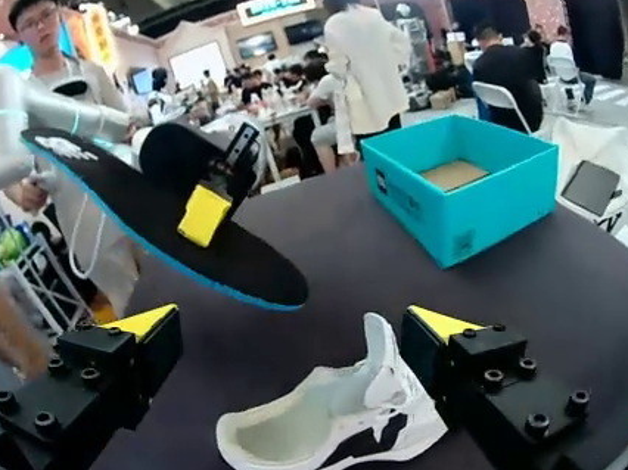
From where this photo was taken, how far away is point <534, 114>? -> Approx. 159 cm.
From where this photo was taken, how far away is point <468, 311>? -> Approx. 41 cm.
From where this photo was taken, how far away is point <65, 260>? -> Approx. 184 cm.
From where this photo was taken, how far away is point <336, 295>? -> Approx. 52 cm.
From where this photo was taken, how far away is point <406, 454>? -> Approx. 26 cm.
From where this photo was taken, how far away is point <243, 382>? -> Approx. 40 cm.
